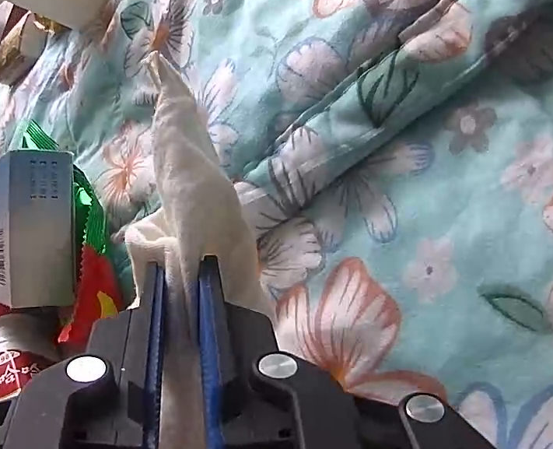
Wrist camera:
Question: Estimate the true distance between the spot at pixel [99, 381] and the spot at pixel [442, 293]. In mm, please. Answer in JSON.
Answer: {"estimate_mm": 98}

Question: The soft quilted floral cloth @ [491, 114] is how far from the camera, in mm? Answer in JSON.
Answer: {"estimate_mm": 130}

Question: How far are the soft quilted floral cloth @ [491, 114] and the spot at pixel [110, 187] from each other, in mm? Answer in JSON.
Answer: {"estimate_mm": 193}

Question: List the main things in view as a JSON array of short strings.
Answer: ["black gripper jaws", "cream cloth", "teal floral fabric", "pale box", "green and red packet", "red and white item"]

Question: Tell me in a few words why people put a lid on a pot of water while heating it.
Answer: To make it boil faster

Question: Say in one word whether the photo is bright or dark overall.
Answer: Bright

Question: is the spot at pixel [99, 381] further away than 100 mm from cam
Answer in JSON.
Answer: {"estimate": false}

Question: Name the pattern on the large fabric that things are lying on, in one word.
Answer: Floral

